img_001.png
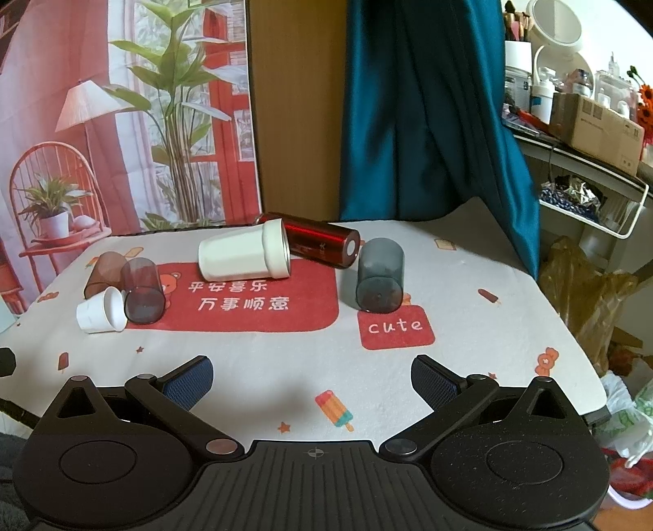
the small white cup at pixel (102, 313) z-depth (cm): 34.5
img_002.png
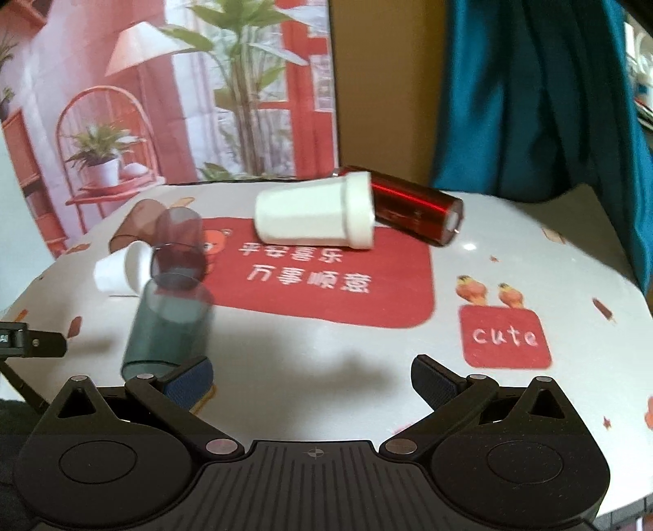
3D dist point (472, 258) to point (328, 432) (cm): 26.6
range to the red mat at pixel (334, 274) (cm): 33.4
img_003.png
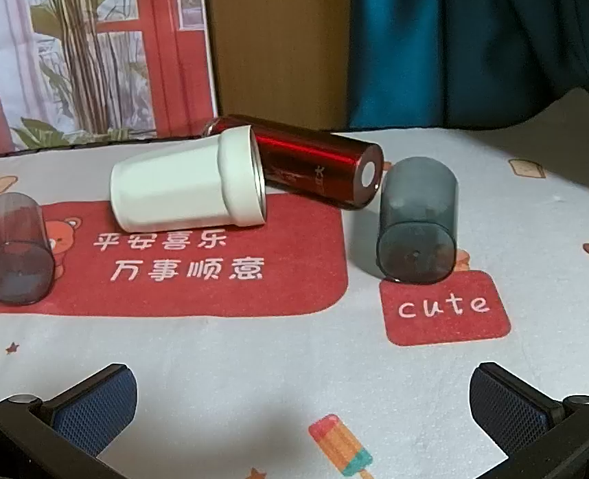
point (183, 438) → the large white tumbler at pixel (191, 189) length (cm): 21.5
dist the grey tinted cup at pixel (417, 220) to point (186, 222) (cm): 20.8
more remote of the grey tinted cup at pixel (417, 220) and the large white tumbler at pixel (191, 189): large white tumbler
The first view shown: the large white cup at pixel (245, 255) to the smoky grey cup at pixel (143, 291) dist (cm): 15.6
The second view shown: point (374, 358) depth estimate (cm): 24.6
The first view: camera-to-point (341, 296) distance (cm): 43.7
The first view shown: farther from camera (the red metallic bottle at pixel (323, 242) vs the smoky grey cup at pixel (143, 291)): red metallic bottle
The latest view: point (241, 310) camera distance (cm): 38.7
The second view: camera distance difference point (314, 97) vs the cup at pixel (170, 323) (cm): 39.6
